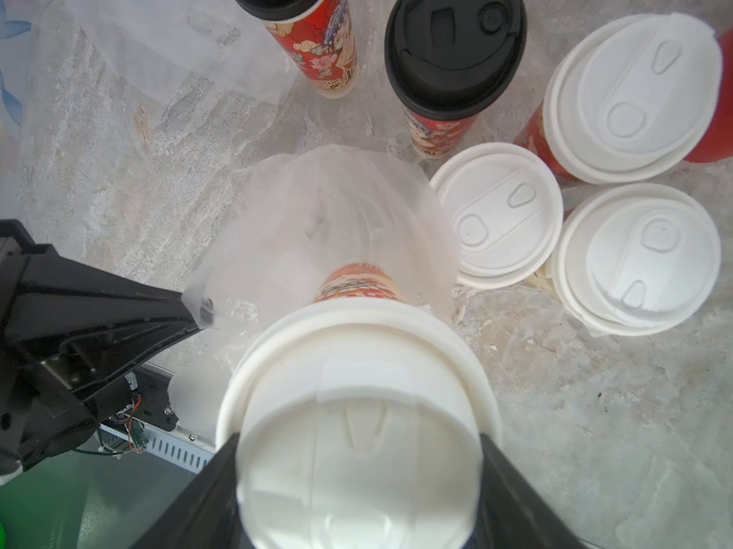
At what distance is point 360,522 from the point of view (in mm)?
77

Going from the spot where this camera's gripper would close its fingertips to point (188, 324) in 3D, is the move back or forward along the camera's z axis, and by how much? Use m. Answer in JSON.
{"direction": "forward", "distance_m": 0.086}

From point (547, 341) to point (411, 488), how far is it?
0.36 m

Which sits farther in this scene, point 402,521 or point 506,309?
point 506,309

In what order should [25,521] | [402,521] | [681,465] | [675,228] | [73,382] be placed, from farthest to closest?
1. [25,521]
2. [681,465]
3. [675,228]
4. [73,382]
5. [402,521]

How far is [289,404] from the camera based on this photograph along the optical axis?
8.0cm

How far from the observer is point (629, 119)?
18.1 centimetres

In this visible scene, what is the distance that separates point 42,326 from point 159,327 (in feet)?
0.16

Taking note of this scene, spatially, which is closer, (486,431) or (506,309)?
(486,431)

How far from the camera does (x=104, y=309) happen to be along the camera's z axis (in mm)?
148

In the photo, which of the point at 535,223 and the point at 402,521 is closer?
the point at 402,521

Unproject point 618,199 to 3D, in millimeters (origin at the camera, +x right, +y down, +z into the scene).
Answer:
(155, -43, 190)

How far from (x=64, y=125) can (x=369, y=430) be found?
0.62 m

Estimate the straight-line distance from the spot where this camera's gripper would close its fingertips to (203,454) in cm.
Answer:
47.5

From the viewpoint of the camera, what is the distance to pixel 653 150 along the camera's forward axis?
18.0 cm

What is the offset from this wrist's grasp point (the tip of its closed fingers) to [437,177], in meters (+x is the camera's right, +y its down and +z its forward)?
(0.047, -0.112, 0.113)

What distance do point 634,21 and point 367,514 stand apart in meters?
0.26

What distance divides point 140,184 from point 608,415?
0.67m

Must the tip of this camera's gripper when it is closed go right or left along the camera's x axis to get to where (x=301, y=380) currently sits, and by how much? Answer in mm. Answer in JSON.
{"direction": "left", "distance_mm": 18}

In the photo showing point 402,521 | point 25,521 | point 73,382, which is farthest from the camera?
point 25,521

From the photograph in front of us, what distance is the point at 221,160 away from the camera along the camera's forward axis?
0.41m

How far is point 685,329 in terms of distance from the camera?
34.5 centimetres

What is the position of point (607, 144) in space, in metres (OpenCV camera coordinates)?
(0.144, -0.073, 0.184)

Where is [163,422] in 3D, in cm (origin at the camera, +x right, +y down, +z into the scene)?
(-29.6, 20.2, 44.8)

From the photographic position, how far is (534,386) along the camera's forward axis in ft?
1.23

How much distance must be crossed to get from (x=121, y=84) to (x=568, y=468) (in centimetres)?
75.3

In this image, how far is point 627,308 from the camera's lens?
18.7cm
